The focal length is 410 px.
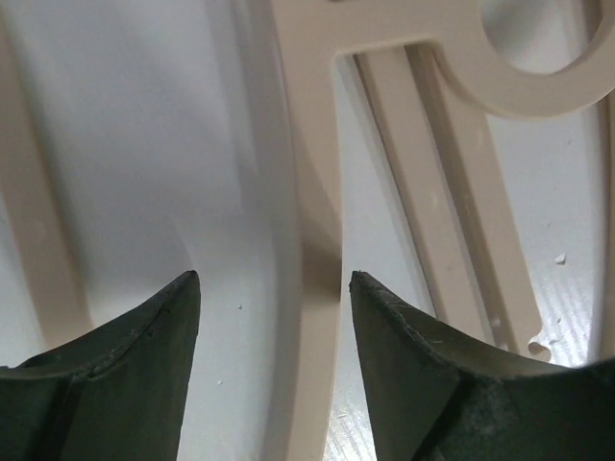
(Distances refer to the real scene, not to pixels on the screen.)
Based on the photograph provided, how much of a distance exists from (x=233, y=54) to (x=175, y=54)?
0.79 inches

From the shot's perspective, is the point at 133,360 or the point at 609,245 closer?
the point at 133,360

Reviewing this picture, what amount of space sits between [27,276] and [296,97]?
0.115 m

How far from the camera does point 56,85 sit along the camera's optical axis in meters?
0.134

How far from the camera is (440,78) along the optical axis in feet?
0.517

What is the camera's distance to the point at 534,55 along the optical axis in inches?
6.77

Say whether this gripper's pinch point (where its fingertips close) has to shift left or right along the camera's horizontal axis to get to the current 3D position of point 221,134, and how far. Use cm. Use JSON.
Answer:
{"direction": "left", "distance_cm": 2.0}

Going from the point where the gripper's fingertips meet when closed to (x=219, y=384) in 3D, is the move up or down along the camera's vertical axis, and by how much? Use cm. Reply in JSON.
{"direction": "down", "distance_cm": 4.4}

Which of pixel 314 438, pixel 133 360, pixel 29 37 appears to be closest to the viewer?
pixel 133 360

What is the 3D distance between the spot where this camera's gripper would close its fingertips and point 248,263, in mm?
16

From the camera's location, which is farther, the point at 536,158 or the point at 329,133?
the point at 536,158

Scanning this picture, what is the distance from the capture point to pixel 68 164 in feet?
0.456

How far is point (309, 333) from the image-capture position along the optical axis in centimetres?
16.7

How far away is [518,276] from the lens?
18.5 cm

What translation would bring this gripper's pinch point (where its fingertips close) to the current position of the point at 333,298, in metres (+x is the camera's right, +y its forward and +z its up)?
(0.022, 0.017, -0.009)

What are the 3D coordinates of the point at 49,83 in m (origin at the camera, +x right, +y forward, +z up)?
(-0.088, 0.133, 0.050)

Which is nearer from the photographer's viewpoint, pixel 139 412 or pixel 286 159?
pixel 139 412

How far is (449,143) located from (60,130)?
0.143 meters

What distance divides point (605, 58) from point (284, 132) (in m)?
0.129

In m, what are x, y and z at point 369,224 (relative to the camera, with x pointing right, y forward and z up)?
(0.025, 0.169, 0.003)

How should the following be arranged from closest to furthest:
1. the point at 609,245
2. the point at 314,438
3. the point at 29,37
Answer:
the point at 29,37
the point at 314,438
the point at 609,245

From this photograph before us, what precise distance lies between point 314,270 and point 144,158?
7.6 cm

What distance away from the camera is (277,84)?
0.484 ft

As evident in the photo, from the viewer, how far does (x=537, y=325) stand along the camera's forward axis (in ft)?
0.627

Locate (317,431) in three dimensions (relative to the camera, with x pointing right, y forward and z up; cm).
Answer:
(0.4, 17.6, -8.6)

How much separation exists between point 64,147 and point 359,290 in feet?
0.368

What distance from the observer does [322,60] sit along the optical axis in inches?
5.65
